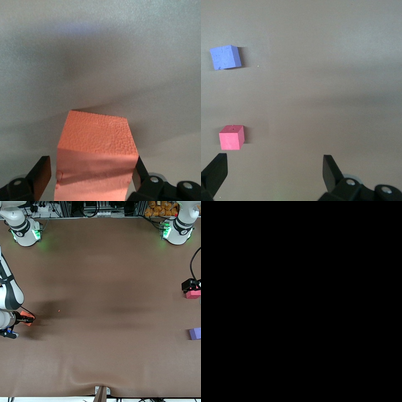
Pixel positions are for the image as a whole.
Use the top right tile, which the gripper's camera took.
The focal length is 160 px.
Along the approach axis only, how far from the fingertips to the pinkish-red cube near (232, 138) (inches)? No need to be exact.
13
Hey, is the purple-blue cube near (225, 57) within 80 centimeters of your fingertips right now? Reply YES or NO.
YES.
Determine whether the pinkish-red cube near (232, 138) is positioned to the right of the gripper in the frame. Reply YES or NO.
NO.
